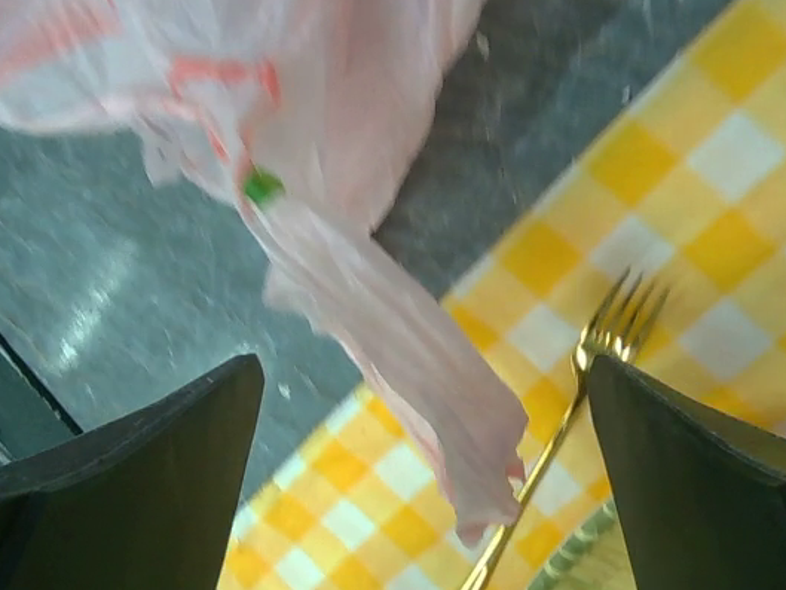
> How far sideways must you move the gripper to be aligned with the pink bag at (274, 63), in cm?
Left by 4.7 centimetres
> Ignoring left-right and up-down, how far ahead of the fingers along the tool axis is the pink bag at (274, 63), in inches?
3.7 inches
